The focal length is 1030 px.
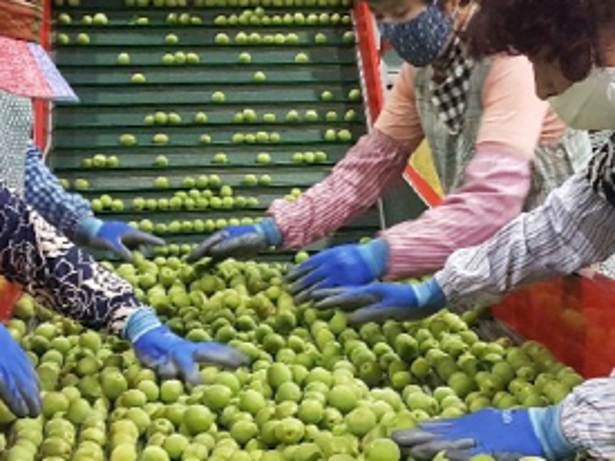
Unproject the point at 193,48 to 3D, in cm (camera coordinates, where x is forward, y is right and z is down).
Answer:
(458, -51, -81)

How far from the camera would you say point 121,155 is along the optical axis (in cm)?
424

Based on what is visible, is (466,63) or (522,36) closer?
(522,36)

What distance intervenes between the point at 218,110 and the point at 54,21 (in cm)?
83

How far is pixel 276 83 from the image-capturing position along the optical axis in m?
4.52

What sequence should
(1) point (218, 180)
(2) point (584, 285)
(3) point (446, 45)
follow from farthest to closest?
(1) point (218, 180) > (3) point (446, 45) > (2) point (584, 285)

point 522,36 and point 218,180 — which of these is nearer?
point 522,36

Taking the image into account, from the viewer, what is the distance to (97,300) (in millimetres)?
2446

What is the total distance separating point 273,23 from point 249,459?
122 inches

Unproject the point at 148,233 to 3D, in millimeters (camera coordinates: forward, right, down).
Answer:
(3574, -550, 11)

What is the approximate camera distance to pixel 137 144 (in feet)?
14.0

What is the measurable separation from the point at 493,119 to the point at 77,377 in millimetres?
1235

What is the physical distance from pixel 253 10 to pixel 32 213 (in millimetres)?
2522

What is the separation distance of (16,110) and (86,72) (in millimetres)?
1384

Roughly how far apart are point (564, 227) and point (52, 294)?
1.20 meters

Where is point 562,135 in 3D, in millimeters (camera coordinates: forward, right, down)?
(2891, 718, -268)

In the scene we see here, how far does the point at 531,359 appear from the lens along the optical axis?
2375mm

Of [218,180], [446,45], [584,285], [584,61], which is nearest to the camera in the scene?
[584,61]

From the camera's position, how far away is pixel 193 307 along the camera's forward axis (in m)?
2.88

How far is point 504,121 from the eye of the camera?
2.67 m

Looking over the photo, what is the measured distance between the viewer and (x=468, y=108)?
289 cm

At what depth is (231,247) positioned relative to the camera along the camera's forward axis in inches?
121

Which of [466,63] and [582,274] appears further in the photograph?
[466,63]
